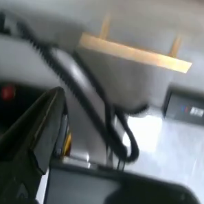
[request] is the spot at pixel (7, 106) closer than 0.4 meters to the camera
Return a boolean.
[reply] false
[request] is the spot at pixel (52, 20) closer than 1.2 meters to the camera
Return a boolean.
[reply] true
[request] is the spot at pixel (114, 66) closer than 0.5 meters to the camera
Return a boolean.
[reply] false
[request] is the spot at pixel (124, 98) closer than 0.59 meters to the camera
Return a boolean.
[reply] false
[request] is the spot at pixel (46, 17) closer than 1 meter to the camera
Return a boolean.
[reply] true
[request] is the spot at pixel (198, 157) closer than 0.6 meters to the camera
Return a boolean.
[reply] false
